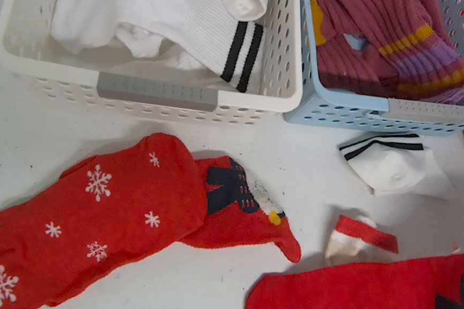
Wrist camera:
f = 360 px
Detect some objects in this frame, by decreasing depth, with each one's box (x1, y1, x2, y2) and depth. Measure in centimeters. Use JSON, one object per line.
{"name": "white sock", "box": [339, 134, 452, 198], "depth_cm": 33.6}
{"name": "red christmas sock", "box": [182, 156, 301, 263], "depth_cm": 28.3}

